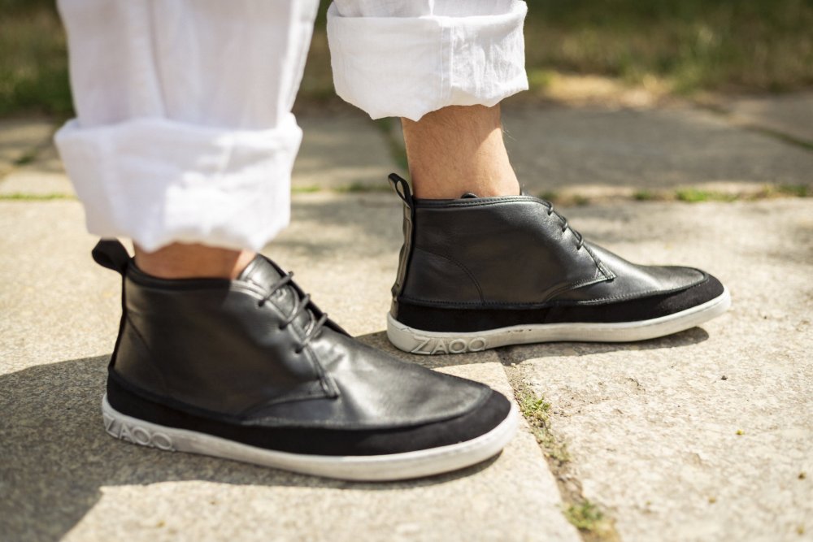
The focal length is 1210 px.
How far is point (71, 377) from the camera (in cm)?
96.6
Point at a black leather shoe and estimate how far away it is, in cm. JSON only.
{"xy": [282, 383], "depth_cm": 84.3}
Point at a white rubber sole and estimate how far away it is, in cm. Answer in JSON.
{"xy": [316, 463], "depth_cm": 82.8}
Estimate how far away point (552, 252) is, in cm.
101.1
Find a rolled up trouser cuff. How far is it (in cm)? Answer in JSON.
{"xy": [182, 180], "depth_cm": 75.7}
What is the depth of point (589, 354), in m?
1.015
